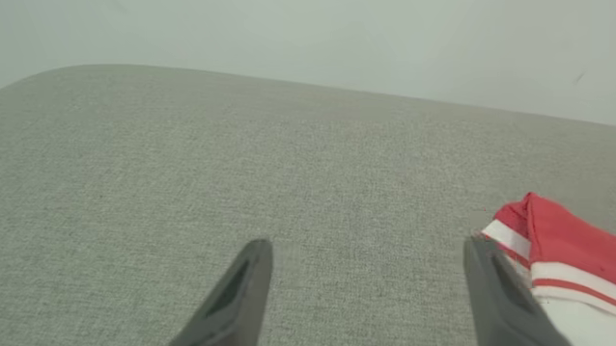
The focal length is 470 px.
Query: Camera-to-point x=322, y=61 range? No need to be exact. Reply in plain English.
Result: 61 centimetres or so.
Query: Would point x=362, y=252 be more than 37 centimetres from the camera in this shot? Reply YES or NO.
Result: NO
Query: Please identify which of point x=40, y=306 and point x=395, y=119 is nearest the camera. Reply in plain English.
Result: Point x=40, y=306, I think.
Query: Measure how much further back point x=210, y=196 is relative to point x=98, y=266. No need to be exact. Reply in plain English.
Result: Around 5 centimetres, I think.
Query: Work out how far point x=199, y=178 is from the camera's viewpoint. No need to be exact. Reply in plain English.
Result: Close to 28 centimetres.
